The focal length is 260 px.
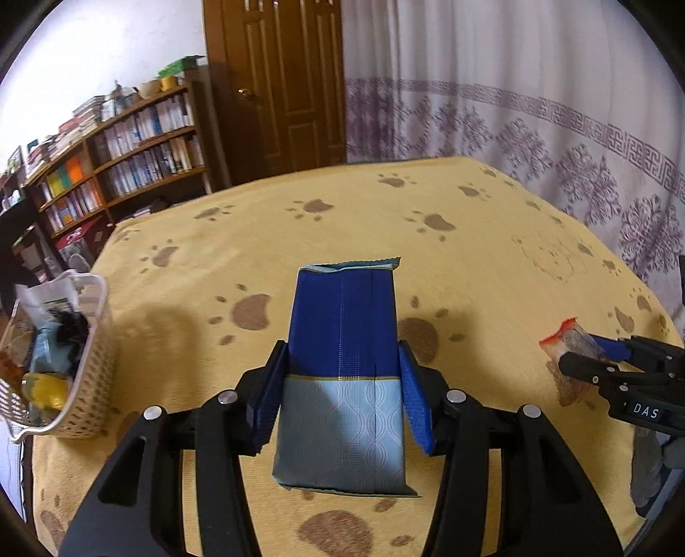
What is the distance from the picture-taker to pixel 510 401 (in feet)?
0.487

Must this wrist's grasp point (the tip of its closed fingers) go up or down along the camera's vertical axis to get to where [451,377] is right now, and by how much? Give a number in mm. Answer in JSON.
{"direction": "down", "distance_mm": 35}

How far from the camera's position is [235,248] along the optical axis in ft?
0.964

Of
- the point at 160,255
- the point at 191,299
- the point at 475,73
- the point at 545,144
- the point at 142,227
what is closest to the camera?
the point at 191,299

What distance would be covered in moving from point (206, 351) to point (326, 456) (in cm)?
15.5

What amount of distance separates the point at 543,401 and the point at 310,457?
180mm

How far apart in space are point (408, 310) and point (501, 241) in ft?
0.586

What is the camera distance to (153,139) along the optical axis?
106.4 cm

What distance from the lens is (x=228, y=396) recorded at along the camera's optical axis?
7.1cm

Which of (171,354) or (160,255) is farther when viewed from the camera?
(160,255)

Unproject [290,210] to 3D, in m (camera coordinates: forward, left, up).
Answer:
(0.357, 0.070, 0.099)

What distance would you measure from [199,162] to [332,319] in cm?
154.9

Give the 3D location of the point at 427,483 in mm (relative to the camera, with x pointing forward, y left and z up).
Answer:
(118, -52, -122)

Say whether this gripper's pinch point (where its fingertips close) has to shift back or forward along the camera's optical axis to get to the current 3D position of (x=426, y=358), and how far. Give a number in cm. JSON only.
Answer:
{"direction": "forward", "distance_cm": 5.3}

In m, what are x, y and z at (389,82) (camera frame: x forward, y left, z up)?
(0.982, -0.235, 0.950)

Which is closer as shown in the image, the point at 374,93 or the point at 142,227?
the point at 142,227

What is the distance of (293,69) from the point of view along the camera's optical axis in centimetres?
117.2

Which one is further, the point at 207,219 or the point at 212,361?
the point at 207,219

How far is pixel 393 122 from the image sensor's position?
108.3 centimetres

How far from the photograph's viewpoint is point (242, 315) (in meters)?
0.222

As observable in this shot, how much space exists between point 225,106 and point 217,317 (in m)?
1.585

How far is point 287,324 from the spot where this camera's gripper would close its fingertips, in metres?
0.094

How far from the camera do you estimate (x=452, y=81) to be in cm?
64.6

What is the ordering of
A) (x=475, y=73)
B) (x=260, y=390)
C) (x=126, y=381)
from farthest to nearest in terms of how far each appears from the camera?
(x=475, y=73) > (x=126, y=381) > (x=260, y=390)

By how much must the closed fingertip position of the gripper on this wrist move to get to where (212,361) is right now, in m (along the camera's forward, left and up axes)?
(0.057, 0.102, -0.030)

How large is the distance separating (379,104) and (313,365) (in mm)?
1352

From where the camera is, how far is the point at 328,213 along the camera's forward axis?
34.5 cm
